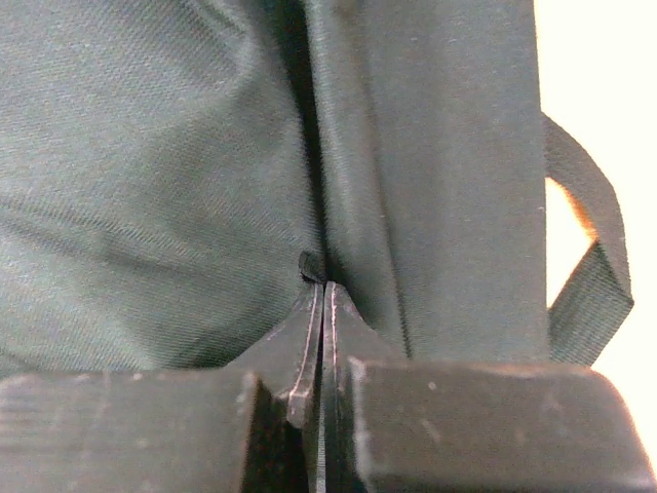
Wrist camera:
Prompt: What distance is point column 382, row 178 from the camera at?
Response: 14.1 cm

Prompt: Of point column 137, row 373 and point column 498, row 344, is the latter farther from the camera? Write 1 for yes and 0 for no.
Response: 1

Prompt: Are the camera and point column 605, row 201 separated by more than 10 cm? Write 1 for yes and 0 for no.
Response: 1

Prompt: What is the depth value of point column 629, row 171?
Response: 17.3 cm

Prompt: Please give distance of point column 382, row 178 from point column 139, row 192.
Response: 7.4 cm

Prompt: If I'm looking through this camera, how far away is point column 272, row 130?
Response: 13.7 cm

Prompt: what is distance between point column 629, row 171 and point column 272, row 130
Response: 14.1 cm

